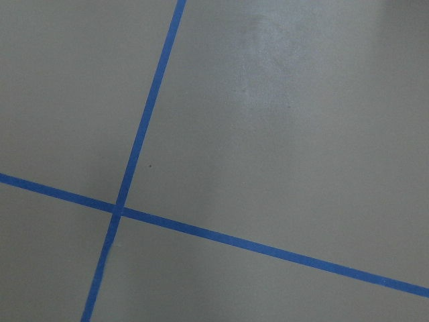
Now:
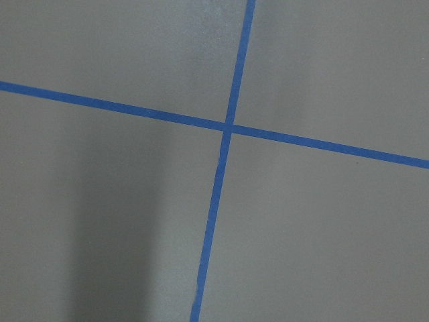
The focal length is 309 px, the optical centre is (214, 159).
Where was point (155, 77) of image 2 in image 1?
[390, 242]
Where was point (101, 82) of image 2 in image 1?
[336, 244]
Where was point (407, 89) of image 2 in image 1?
out of view
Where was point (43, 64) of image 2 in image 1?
[279, 221]
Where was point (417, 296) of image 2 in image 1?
out of view
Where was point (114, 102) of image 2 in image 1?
[348, 266]
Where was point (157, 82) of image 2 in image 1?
[391, 247]
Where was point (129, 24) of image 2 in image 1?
[366, 186]
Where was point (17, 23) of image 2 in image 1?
[257, 178]
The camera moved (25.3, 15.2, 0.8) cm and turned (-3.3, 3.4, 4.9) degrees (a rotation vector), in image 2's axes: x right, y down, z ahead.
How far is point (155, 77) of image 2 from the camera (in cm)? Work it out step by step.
In image 1: (390, 242)
Lens distortion: small
Without the rotation = (390, 242) rotated by (3.3, -3.4, -4.9) degrees = (370, 207)
Disparity in x = 370 - 155 = 215 px
Pixels from centre = 370 - 214 = 156 px
Depth = (focal length · move right - pixels from centre · move ahead) / disparity = (309 · 25.3 - 156 · 0.8) / 215 = (7817.7 - 124.8) / 215 = 7692.9 / 215 = 35.8 cm
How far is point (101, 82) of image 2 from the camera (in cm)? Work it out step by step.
In image 1: (336, 244)
Lens distortion: small
Without the rotation = (336, 244) rotated by (3.3, -3.4, -4.9) degrees = (320, 214)
Disparity in x = 320 - 101 = 219 px
Pixels from centre = 320 - 214 = 106 px
Depth = (focal length · move right - pixels from centre · move ahead) / disparity = (309 · 25.3 - 106 · 0.8) / 219 = (7817.7 - 84.8) / 219 = 7732.9 / 219 = 35.3 cm
